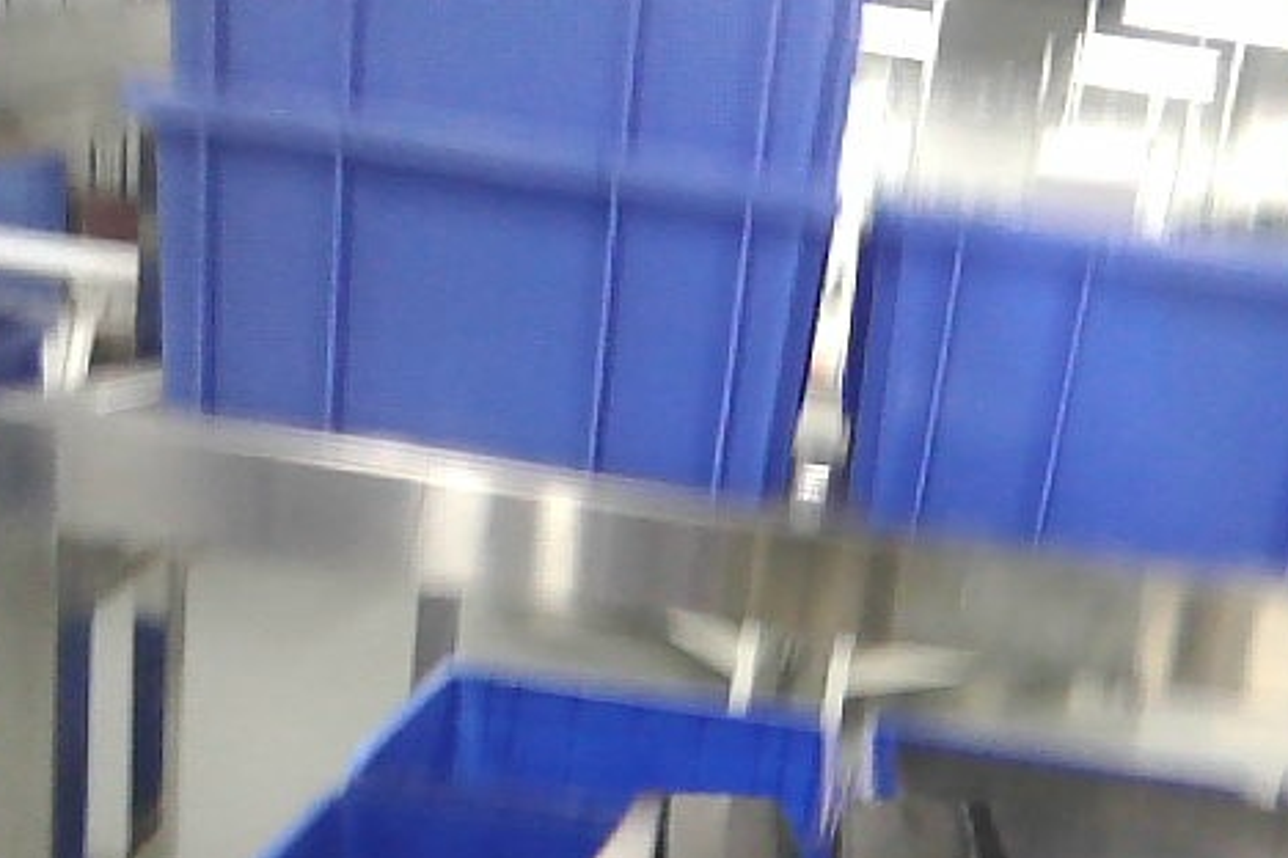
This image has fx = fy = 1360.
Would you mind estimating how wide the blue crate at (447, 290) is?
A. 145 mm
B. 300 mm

A

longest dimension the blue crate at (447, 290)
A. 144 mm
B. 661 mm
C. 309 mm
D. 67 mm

C

